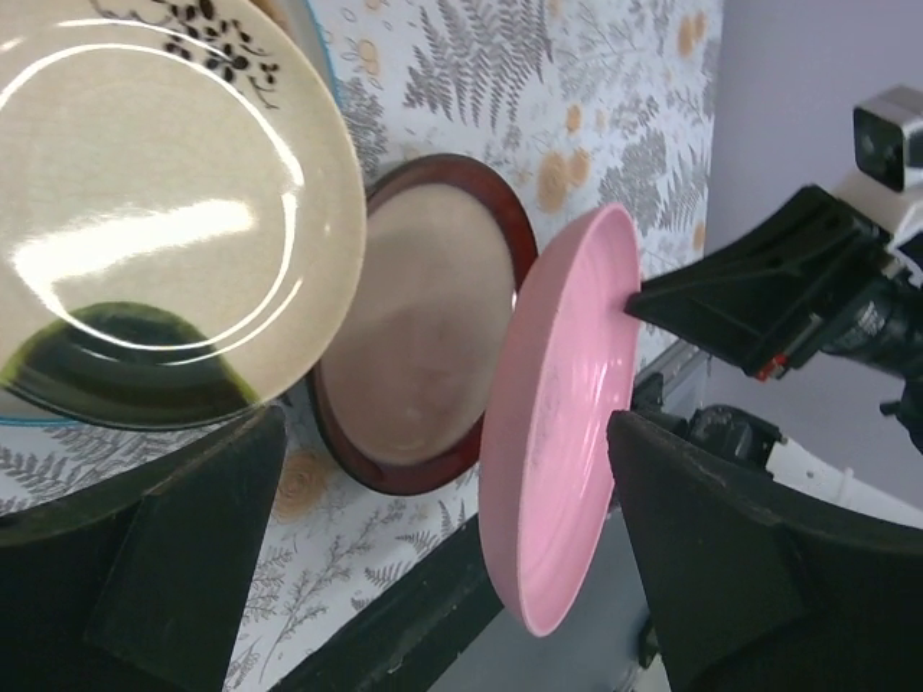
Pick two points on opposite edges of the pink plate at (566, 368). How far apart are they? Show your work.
True size ≈ 15.4 cm
Edges: (518, 617), (594, 211)
Apparent size = sqrt((594 - 518)^2 + (617 - 211)^2) = 413 px
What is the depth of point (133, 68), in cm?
18.1
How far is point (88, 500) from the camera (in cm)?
8.3
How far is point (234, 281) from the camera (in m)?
0.213
